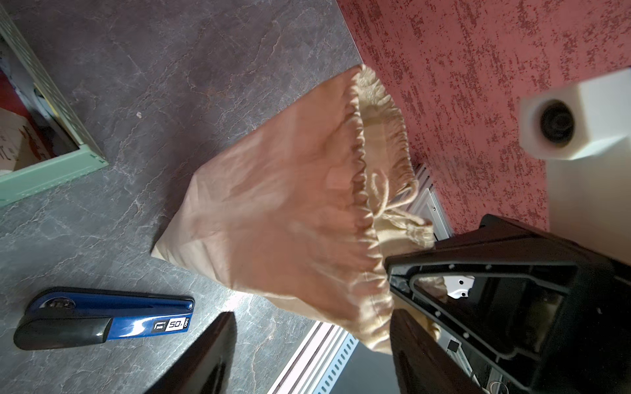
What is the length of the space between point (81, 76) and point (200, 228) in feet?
0.747

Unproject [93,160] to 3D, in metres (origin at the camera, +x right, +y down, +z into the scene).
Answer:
(-0.224, -0.034, 0.226)

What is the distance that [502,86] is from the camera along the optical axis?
1.443 ft

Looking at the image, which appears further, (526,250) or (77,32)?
(77,32)

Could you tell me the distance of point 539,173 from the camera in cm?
48.9

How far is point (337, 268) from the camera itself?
0.365 ft

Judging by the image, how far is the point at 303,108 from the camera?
14.7 centimetres

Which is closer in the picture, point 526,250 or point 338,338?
point 526,250

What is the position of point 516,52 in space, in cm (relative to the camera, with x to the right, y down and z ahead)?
(36.7, -24.2, 40.0)

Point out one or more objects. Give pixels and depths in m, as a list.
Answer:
- drawstring (381, 190): 0.119 m

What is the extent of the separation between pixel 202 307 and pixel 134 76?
30.8 centimetres

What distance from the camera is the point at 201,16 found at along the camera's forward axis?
1.087 feet

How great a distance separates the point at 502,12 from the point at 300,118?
478 millimetres

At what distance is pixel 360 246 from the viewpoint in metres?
0.106

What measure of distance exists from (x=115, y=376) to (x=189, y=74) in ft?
1.244

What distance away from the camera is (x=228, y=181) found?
196 mm

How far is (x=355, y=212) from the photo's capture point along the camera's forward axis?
108 mm

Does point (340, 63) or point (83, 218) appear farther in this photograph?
point (340, 63)
